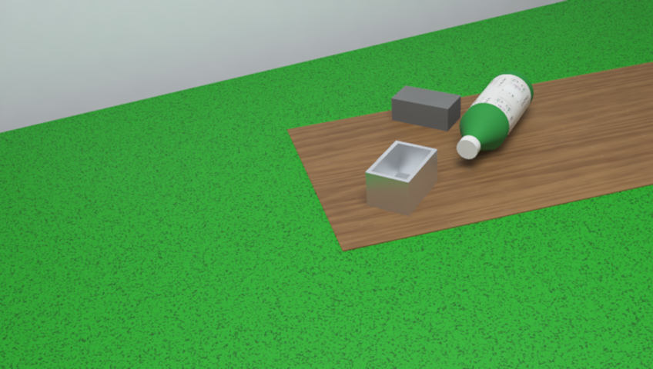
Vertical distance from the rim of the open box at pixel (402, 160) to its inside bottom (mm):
47
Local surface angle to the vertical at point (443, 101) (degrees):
90
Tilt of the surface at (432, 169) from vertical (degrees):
0
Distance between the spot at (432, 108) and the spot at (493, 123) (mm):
124
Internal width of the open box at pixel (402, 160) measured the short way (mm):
51
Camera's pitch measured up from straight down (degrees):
58
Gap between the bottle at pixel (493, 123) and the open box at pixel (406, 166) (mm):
45
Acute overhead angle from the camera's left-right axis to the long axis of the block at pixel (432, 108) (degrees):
31
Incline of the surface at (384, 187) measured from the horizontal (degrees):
90
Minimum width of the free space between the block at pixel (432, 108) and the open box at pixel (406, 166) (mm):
140
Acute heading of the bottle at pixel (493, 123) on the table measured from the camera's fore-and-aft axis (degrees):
32
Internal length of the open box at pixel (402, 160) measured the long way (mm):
80
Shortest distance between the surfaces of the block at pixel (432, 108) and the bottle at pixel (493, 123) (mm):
31
